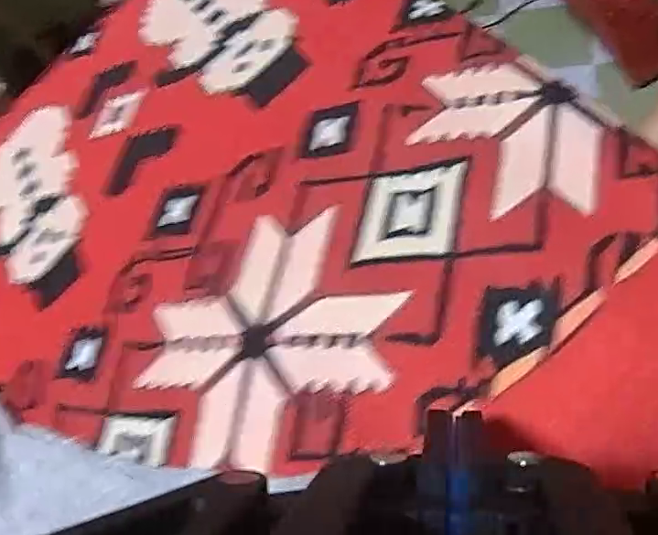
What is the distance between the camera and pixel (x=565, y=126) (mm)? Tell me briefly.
Measured from the camera, pixel (x=565, y=126) is 205 mm away.
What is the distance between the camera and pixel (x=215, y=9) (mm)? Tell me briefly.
Relative to the camera, pixel (x=215, y=9) sits at a depth of 323 mm.
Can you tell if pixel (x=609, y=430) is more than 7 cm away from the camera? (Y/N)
Y.
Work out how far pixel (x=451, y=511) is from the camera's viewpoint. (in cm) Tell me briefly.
Pixel (x=451, y=511) is at a depth of 9.6 cm.
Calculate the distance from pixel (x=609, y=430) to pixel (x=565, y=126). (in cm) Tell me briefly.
A straight line from pixel (x=609, y=430) to pixel (x=565, y=126) would be 9.9 cm long.
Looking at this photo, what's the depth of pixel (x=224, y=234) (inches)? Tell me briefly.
From the lens, pixel (x=224, y=234) is about 9.8 in away.
